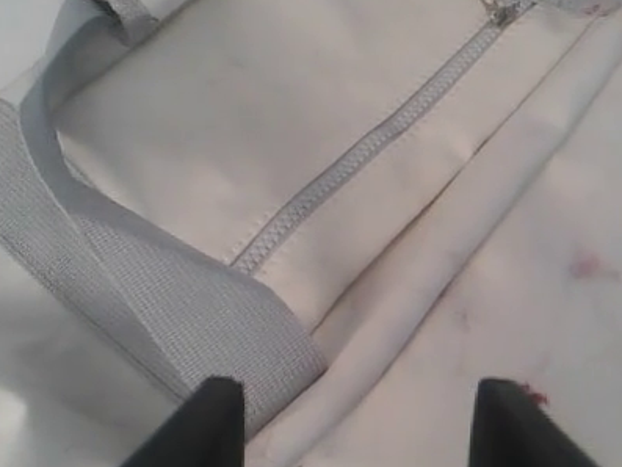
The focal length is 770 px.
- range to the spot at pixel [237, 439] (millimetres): 108
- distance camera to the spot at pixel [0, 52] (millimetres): 313
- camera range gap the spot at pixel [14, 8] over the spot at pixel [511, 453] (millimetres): 219
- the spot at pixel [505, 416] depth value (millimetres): 101
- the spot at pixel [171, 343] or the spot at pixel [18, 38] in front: spot at pixel [171, 343]
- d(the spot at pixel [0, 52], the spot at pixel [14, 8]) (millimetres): 19
